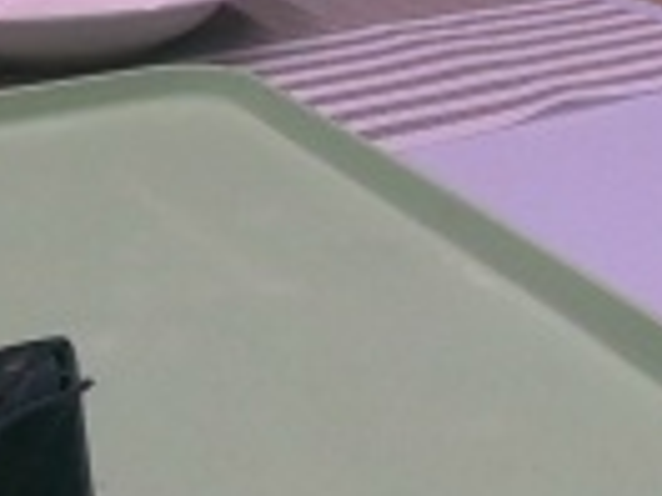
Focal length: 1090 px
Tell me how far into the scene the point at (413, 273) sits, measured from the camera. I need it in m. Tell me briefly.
In this image, the depth of the point at (413, 273) is roughly 0.311 metres.

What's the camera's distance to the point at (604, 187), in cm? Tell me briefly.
The depth of the point at (604, 187) is 37.0 centimetres.

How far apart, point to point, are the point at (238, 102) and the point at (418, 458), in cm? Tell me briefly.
The point at (238, 102) and the point at (418, 458) sit about 23.6 centimetres from each other.

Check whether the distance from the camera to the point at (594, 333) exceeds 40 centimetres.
Nope.

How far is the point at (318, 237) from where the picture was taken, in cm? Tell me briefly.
From where the picture was taken, the point at (318, 237) is about 33.3 centimetres away.

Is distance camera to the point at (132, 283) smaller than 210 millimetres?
Nope.

